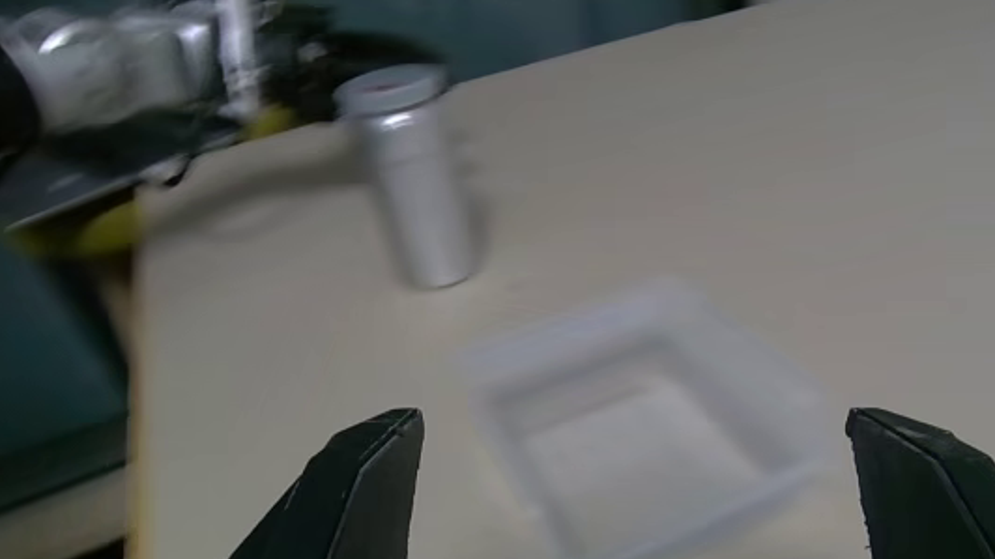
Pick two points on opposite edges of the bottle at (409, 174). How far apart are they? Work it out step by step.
Real span ≈ 11.8 cm
Opposite edges: (388, 67), (432, 289)
Span in the image = √((432 − 388)² + (289 − 67)²) = 226 px
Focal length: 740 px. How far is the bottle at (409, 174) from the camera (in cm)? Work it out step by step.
Depth = focal length × real span / span in the image = 740 × 11.8 / 226 = 38.6 cm
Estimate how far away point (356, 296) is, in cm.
43.3
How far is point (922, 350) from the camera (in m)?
0.303
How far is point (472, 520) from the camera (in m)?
0.266
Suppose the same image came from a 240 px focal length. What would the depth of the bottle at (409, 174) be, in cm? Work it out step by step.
Depth = focal length × real span / span in the image = 240 × 11.8 / 226 = 12.5 cm
